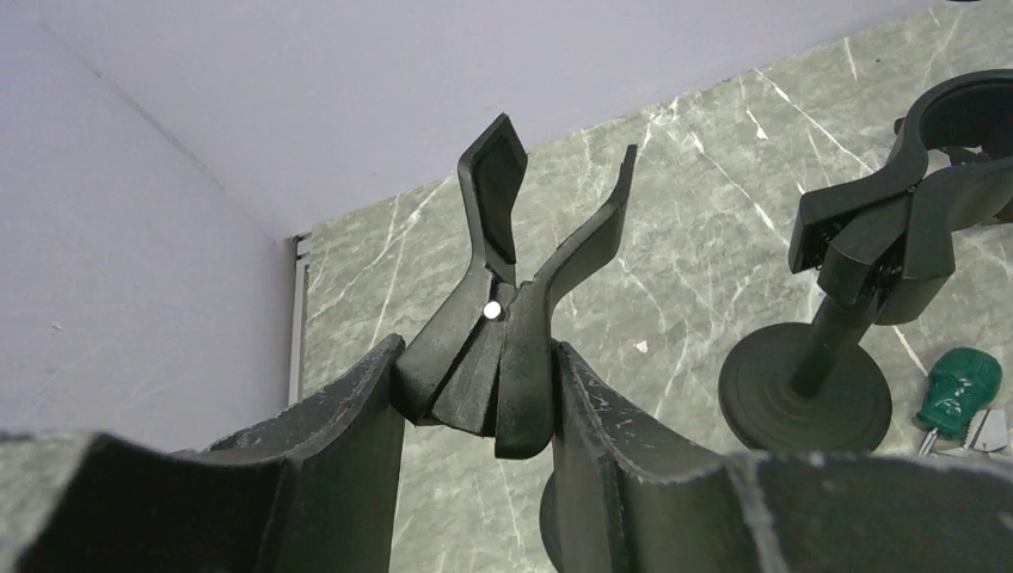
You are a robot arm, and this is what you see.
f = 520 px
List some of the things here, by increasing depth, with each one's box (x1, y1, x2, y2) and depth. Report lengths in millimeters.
black plastic stand: [719, 70, 1013, 452]; 180 mm
green screwdriver: [915, 347, 1002, 456]; 326 mm

